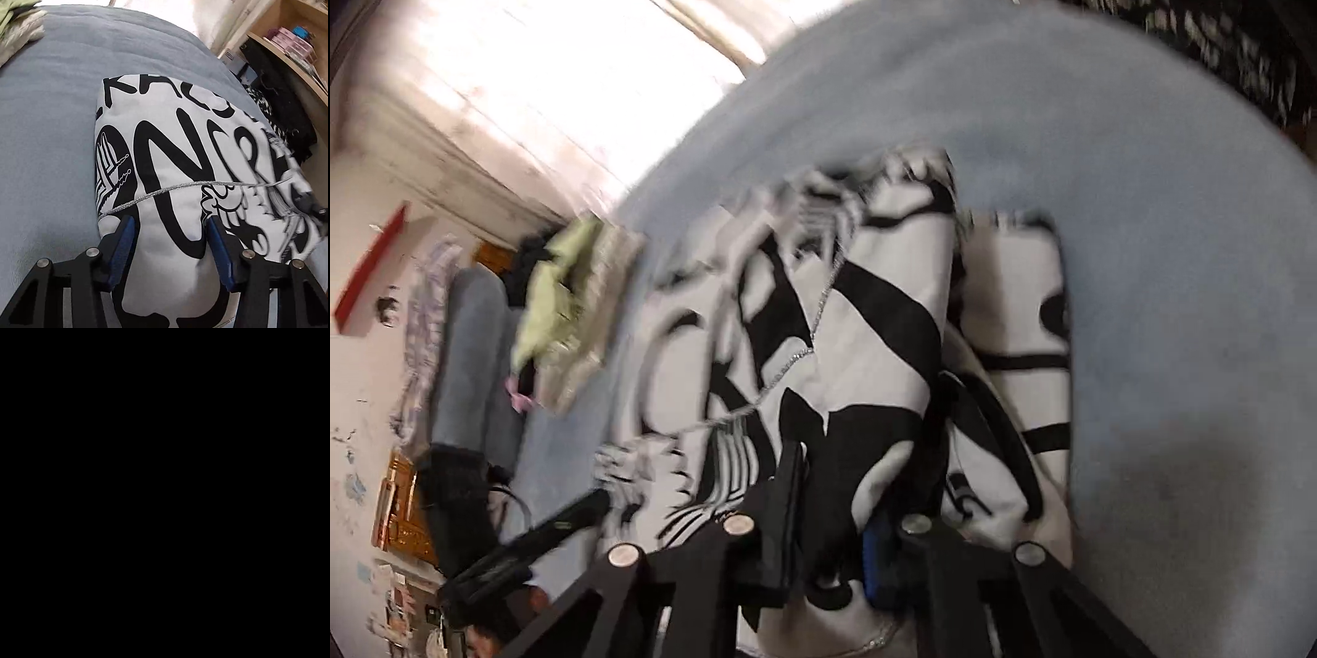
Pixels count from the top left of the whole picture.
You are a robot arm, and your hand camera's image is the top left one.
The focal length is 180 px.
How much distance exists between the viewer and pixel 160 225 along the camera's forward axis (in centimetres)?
11.9

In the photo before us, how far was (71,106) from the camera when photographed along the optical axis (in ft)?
0.708

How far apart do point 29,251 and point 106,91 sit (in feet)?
0.663

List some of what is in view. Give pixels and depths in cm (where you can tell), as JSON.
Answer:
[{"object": "black-and-white printed garment", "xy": [169, 164], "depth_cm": 15.0}, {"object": "blue bed", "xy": [16, 159]}]

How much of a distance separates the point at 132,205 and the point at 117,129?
0.080m

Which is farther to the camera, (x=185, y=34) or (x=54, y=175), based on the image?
(x=185, y=34)

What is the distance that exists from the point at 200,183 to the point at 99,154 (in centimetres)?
9.8

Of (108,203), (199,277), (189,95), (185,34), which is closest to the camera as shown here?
(199,277)

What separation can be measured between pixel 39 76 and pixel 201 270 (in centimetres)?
35.0

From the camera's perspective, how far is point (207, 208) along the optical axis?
0.139 meters

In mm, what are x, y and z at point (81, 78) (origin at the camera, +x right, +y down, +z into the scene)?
(-142, -149, 252)

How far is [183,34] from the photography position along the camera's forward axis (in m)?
0.708

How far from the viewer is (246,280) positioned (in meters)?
0.056

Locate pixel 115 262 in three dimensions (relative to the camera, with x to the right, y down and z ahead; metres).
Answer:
(-0.023, 0.045, 0.071)

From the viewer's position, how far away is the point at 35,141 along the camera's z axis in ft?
0.553

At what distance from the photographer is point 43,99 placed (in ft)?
0.657

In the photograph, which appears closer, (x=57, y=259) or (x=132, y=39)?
(x=57, y=259)

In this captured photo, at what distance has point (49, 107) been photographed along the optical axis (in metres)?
0.200
